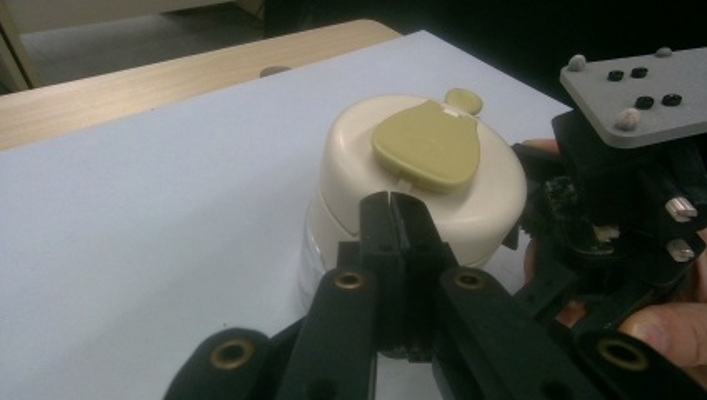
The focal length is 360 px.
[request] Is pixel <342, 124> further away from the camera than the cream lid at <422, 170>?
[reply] Yes
